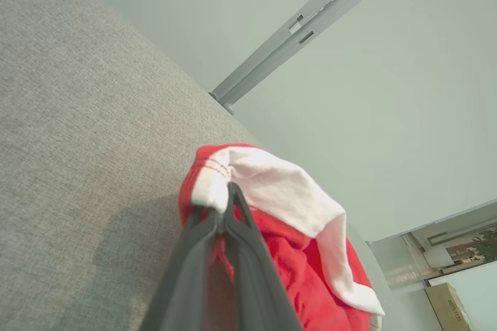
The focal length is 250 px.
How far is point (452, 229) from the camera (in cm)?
366.4
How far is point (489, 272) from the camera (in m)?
2.544
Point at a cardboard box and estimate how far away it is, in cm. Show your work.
Pixel: (442, 294)
Edges: (437, 316), (462, 305)
Size in the image = sqrt((462 - 437)^2 + (316 - 305)^2) = 27 px
Actual size: about 26.6 cm
Distance = focal length * actual size / size in the image = 250 * 26.6 / 27 = 246.3 cm
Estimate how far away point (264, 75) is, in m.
0.581
